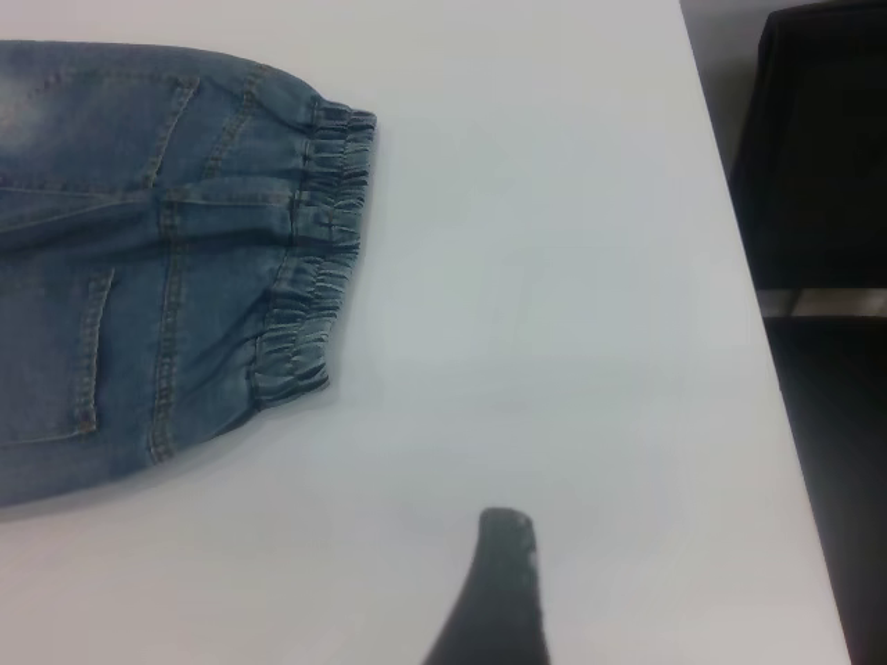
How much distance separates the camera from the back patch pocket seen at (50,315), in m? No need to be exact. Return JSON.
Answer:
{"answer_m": 0.49}
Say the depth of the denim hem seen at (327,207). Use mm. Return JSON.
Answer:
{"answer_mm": 518}
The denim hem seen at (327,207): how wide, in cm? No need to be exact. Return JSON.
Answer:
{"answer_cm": 4}
